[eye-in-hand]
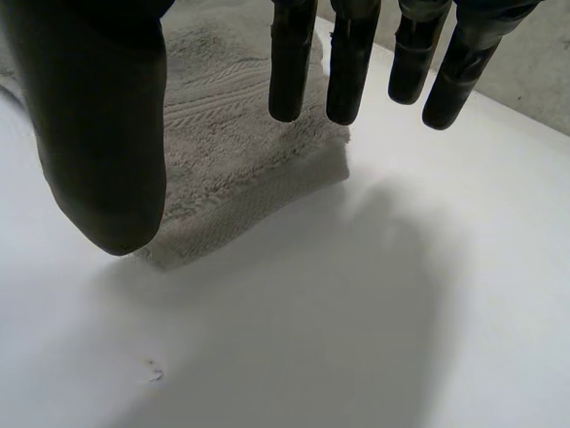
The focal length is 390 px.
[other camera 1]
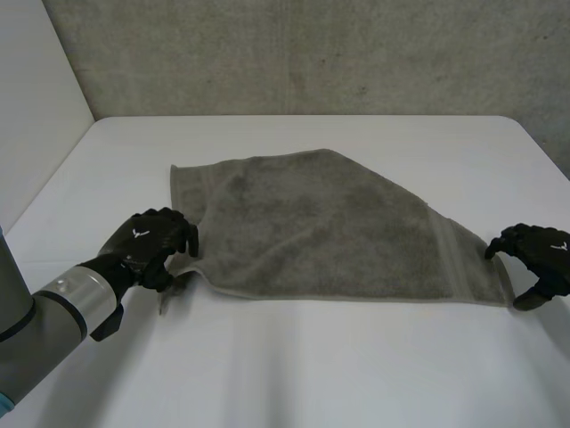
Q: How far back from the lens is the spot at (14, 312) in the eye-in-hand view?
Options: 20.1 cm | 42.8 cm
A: 20.1 cm
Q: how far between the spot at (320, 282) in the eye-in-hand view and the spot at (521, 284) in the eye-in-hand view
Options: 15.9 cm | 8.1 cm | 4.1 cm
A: 15.9 cm
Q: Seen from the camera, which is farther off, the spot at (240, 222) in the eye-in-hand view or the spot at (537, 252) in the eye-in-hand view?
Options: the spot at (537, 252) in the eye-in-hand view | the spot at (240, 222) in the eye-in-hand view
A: the spot at (537, 252) in the eye-in-hand view
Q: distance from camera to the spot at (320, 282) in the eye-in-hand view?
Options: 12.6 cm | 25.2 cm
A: 25.2 cm
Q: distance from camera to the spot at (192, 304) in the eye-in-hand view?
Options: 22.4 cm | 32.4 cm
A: 22.4 cm
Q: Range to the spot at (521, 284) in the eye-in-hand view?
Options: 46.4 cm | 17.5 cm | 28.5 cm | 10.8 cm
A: 28.5 cm
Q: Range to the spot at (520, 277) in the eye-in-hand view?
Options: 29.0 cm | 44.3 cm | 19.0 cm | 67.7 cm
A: 29.0 cm
